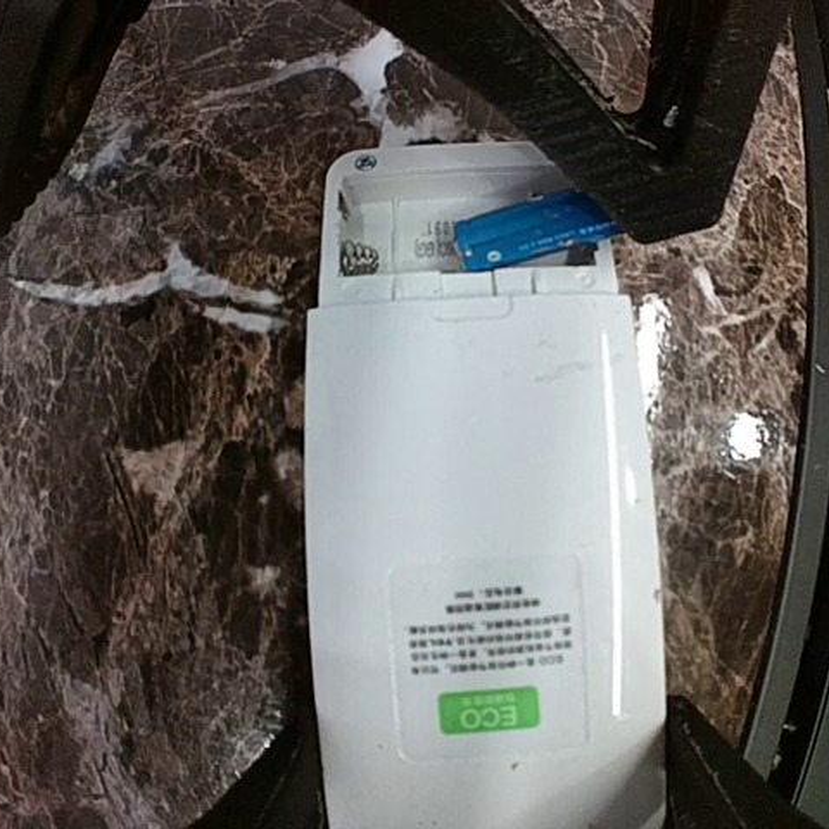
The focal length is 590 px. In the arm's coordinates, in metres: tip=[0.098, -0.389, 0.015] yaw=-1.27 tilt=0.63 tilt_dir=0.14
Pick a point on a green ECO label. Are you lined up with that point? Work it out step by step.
Green ECO label: pixel (487, 710)
Where the gripper would land if lowered vertically: (498, 730)
Gap right in the picture ≈ -0.003 m
Gap up in the picture ≈ 0.008 m
Picture right, in the arm's axes = (cos(yaw), sin(yaw)) = (cos(-1.27), sin(-1.27)) = (0.296, -0.955)
Picture up, in the arm's axes = (-sin(yaw), cos(yaw)) = (0.955, 0.296)
Move = gap right × picture right + gap up × picture up = -0.003 × (0.296, -0.955) + 0.008 × (0.955, 0.296) = (0.007, 0.005) m
Target = tip + move = (0.098, -0.389) + (0.007, 0.005) = (0.105, -0.384) m
Distance to move = √(0.007² + 0.005²) = 0.009 m
Lined up (within 0.02 m)? 0.009 < 0.02, so yes
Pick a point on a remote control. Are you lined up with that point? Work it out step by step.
Remote control: pixel (482, 570)
Where the gripper would land if lowered vertically: (498, 730)
Gap right in the picture ≈ -0.003 m
Gap up in the picture ≈ 0.029 m
Picture right, in the arm's axes = (cos(yaw), sin(yaw)) = (cos(-1.27), sin(-1.27)) = (0.296, -0.955)
Picture up, in the arm's axes = (-sin(yaw), cos(yaw)) = (0.955, 0.296)
Move = gap right × picture right + gap up × picture up = -0.003 × (0.296, -0.955) + 0.029 × (0.955, 0.296) = (0.027, 0.011) m
Target = tip + move = (0.098, -0.389) + (0.027, 0.011) = (0.125, -0.378) m
Distance to move = √(0.027² + 0.011²) = 0.029 m
Lined up (within 0.02 m)? 0.029 ≥ 0.02, so no
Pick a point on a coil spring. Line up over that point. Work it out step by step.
Coil spring: pixel (358, 256)
Where the gripper would land if lowered vertically: (498, 730)
Gap right in the picture ≈ -0.025 m
Gap up in the picture ≈ 0.085 m
Picture right, in the arm's axes = (cos(yaw), sin(yaw)) = (cos(-1.27), sin(-1.27)) = (0.296, -0.955)
Picture up, in the arm's axes = (-sin(yaw), cos(yaw)) = (0.955, 0.296)
Move = gap right × picture right + gap up × picture up = -0.025 × (0.296, -0.955) + 0.085 × (0.955, 0.296) = (0.074, 0.049) m
Target = tip + move = (0.098, -0.389) + (0.074, 0.049) = (0.172, -0.340) m
Distance to move = √(0.074² + 0.049²) = 0.089 m
Lined up to begin with (within 0.02 m)? 0.089 ≥ 0.02, so no
